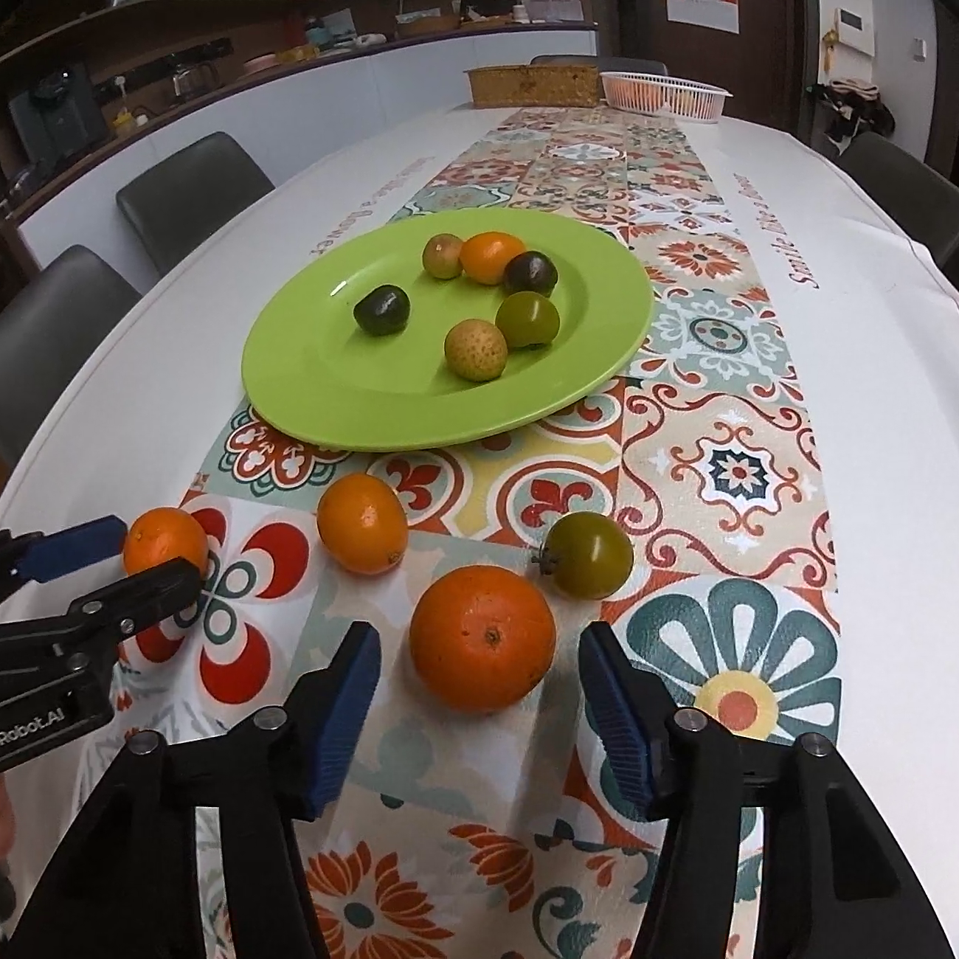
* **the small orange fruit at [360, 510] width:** 2.9 centimeters
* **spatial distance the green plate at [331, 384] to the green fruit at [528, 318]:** 9.4 centimeters
